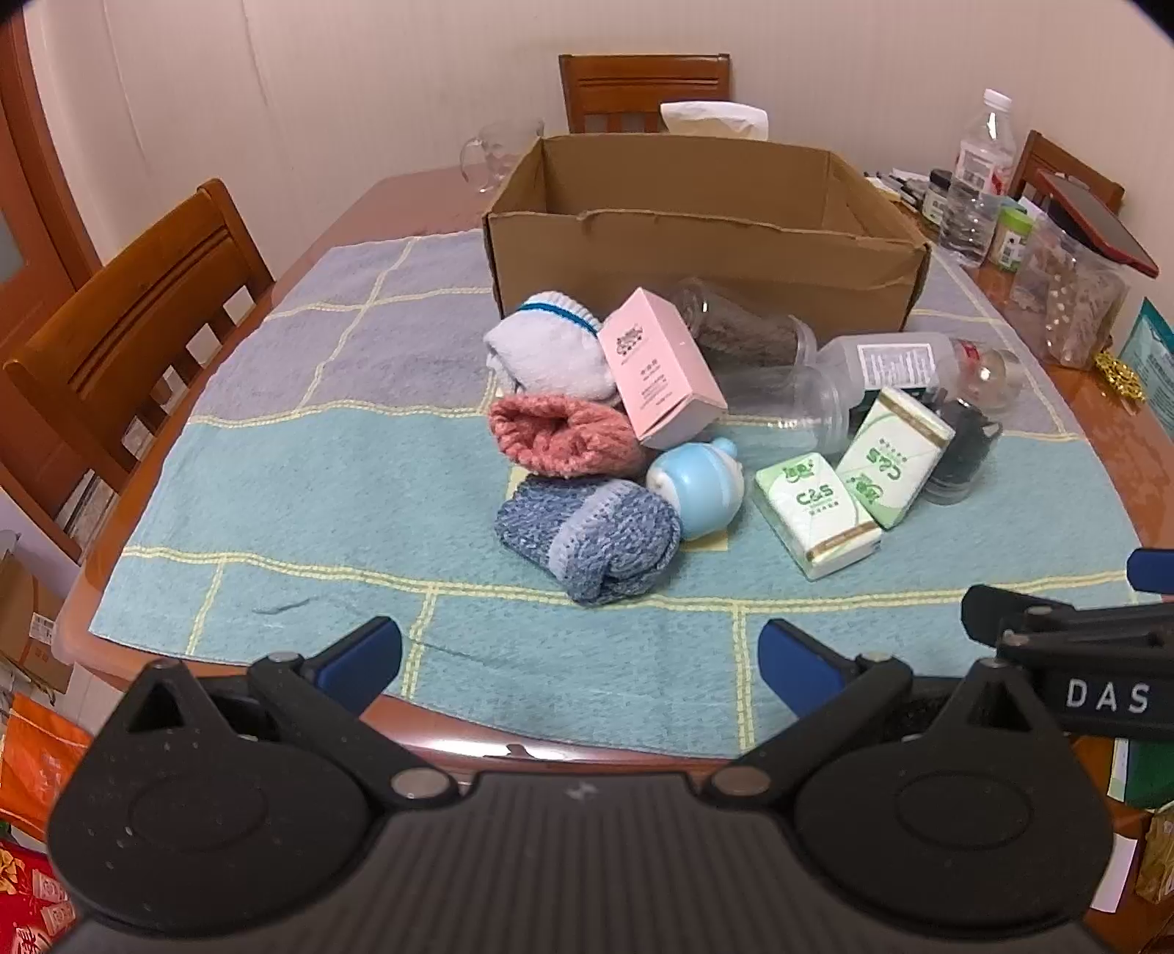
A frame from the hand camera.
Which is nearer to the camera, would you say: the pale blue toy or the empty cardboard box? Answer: The pale blue toy.
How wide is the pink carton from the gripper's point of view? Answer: 0.046 m.
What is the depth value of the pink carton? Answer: 0.254 m.
